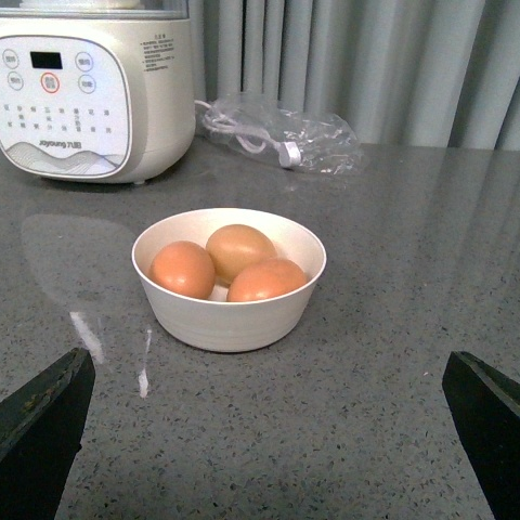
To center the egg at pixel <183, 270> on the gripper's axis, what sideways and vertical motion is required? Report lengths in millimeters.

Shift 35 mm left and 66 mm down.

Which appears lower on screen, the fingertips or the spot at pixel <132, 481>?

The spot at pixel <132, 481> is lower in the picture.

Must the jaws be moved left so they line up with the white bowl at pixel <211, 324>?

yes

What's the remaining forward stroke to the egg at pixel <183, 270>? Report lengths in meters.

Around 0.152 m forward.

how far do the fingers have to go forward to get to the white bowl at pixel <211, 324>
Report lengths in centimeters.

Close to 11.1 cm.

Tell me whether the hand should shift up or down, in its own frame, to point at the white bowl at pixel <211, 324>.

It's down.

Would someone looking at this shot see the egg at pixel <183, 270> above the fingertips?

Yes.

